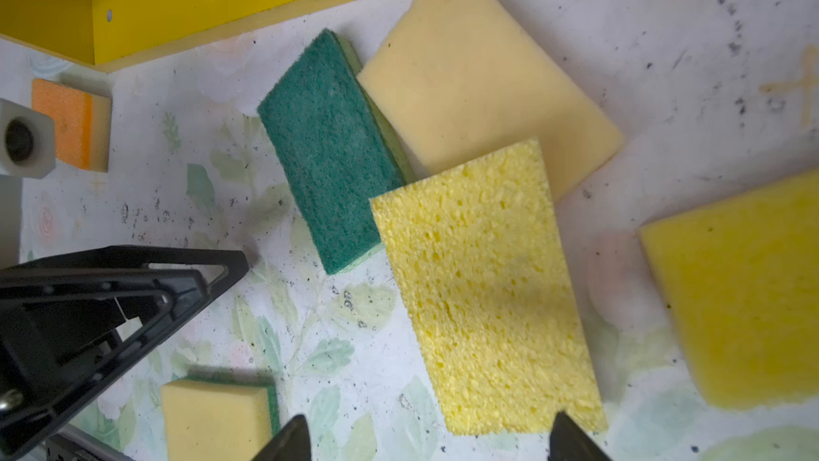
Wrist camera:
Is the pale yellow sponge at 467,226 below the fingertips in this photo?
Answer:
No.
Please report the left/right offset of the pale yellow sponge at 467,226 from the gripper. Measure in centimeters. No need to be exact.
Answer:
It comes to 2 centimeters to the right.
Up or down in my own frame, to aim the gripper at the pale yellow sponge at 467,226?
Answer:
Shift up.
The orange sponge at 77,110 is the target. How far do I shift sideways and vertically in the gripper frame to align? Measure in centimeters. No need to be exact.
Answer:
It's 33 centimeters to the left and 7 centimeters up in the gripper's frame.
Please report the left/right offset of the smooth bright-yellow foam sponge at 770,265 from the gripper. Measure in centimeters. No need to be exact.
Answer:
It comes to 12 centimeters to the right.
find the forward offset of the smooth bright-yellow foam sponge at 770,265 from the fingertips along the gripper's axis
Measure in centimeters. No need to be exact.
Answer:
About 3 centimeters.
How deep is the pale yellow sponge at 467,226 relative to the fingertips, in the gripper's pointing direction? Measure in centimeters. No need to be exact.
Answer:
Approx. 6 centimeters.
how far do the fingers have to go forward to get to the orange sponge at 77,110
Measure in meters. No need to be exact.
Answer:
I'd say 0.26 meters.
